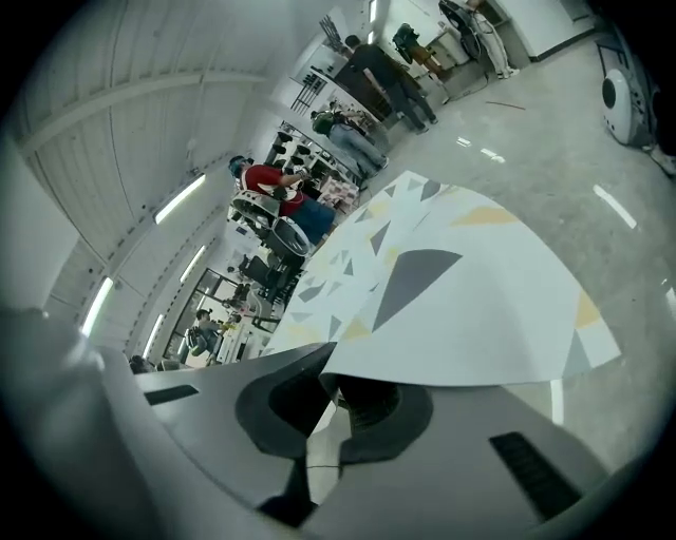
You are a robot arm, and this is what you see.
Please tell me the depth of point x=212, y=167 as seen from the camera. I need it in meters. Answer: 2.56
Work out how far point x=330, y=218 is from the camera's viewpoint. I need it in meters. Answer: 1.51
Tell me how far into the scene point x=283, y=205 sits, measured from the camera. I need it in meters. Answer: 1.34
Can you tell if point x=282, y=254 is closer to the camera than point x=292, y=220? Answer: No
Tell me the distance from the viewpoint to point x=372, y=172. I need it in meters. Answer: 2.56
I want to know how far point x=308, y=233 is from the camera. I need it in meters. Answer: 1.51
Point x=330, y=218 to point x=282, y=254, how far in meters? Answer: 1.22
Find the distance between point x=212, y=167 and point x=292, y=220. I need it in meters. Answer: 3.07
